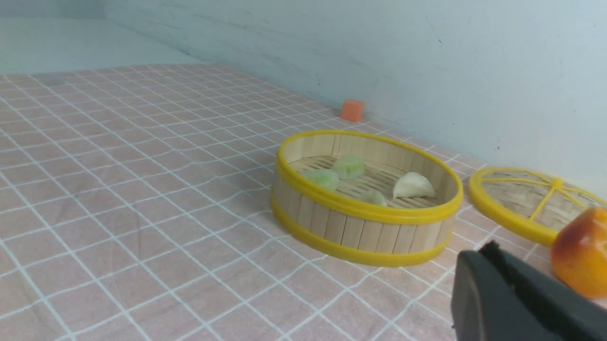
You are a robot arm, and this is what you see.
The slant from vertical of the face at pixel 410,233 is 2°.
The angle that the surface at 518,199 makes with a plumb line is 86°.
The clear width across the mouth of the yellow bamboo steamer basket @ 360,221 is 20.2 cm.
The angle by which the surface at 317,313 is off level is 0°.
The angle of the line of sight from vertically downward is 66°.
